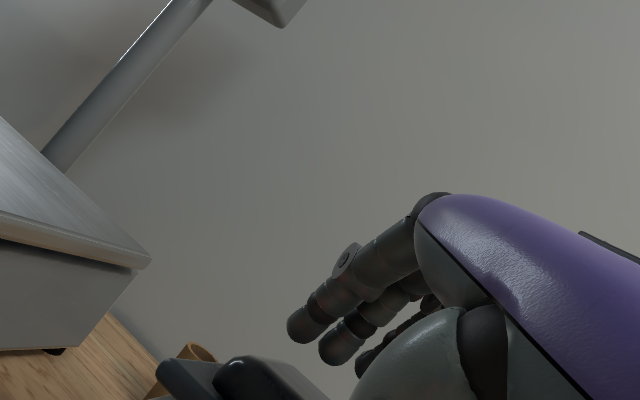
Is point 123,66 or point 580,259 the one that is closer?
point 580,259

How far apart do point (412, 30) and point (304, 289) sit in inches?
12.11

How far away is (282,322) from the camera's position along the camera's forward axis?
465 mm

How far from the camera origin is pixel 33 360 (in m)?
0.329

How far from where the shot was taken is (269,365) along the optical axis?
0.603 feet

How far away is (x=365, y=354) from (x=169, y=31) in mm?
358

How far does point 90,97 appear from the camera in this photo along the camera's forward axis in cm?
41.9

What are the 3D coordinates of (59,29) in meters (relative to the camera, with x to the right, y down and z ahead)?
(-0.350, -0.229, 0.630)

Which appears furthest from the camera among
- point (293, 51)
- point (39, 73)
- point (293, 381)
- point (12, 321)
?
point (39, 73)

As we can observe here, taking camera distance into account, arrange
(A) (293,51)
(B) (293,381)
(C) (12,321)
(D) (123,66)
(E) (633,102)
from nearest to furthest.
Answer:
(B) (293,381)
(C) (12,321)
(D) (123,66)
(E) (633,102)
(A) (293,51)

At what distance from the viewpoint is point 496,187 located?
0.458 meters

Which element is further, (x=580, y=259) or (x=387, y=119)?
(x=387, y=119)

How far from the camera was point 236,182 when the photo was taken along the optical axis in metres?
0.516

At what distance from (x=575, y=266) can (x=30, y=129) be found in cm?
66.8

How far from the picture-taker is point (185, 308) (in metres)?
0.489

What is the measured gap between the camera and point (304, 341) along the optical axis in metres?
0.184

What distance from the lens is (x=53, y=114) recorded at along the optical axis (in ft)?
1.946

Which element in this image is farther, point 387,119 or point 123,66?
point 387,119

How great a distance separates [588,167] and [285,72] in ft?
1.087

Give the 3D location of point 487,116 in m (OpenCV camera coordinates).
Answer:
(0.171, -0.085, 0.479)

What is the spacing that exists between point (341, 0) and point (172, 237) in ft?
1.102

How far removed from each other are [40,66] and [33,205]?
45.3 centimetres

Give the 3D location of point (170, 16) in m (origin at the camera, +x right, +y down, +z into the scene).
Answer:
(-0.136, -0.167, 0.427)
